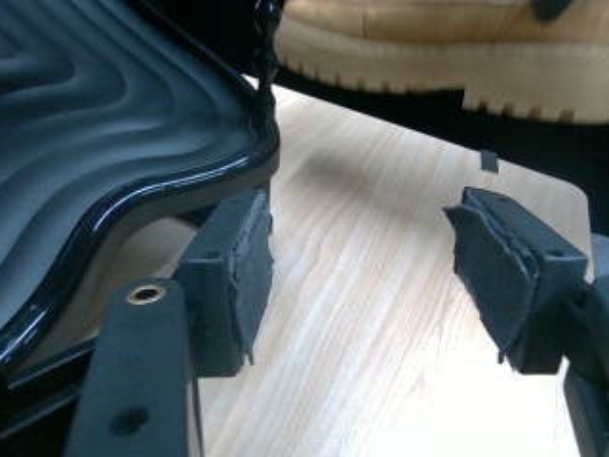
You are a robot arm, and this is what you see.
What's the range from the camera to the point at (552, 345)? (Unit: cm)
Answer: 7.9 centimetres
Is the point at (278, 261) set back farther from the camera than the black shelf at (75, 122)? Answer yes or no.
Answer: yes
How far away from the viewer does the point at (56, 145) sit? (Unit: cm)
Answer: 22.1 centimetres
Find the real distance, not the image one, between the black shelf at (75, 122) and the point at (421, 221). (Unit: cm)
Answer: 29.0 centimetres
Estimate the true distance between the point at (406, 351) and the point at (583, 437). (Unit: cm)
Answer: 22.9 centimetres
am i right that the point at (583, 437) is further from camera than the point at (421, 221)
Answer yes or no.
Answer: no
More than 50 centimetres between the camera and the point at (436, 250)? Answer yes or no.
Answer: no
